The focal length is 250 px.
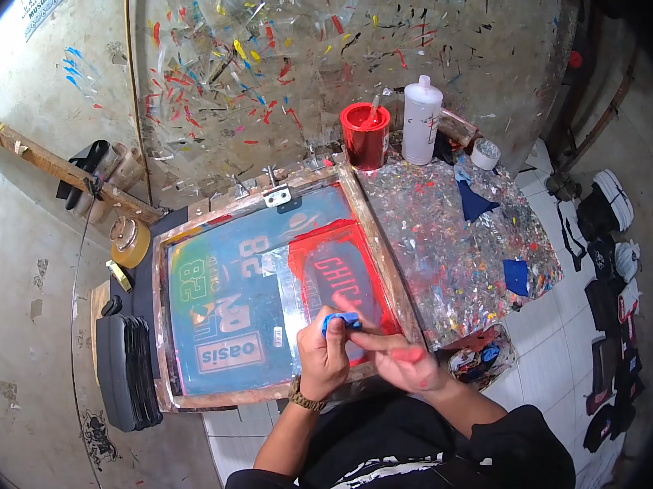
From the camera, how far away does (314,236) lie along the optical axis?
0.55m

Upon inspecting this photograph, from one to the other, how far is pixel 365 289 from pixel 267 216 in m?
0.29

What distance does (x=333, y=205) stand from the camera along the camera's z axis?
1.921 feet

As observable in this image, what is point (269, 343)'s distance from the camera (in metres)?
0.47

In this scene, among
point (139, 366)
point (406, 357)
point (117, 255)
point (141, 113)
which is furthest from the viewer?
point (117, 255)

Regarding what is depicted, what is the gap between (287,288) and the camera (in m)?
0.51

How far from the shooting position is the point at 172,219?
66.1 cm

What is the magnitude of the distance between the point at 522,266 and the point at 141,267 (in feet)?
3.34

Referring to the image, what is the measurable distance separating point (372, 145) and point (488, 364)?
0.95 m

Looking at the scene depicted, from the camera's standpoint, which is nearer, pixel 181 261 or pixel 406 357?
pixel 406 357

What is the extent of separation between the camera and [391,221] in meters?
0.54

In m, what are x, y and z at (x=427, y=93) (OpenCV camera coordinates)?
(0.208, -0.306, 0.415)

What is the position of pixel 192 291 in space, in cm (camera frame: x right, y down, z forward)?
(-32.2, 11.3, 53.8)

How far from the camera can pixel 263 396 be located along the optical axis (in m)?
0.39

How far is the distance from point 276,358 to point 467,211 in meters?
0.53

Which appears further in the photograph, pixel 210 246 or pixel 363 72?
pixel 210 246

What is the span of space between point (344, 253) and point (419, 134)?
0.32 metres

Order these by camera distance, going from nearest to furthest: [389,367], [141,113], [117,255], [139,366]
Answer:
[389,367] < [141,113] < [139,366] < [117,255]

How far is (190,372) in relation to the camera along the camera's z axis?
456 millimetres

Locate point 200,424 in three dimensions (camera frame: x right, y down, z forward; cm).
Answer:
(-63.8, 93.1, 93.0)

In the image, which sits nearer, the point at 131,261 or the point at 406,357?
the point at 406,357

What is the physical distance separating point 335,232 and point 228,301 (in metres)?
0.28

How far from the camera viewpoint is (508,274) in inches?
17.83
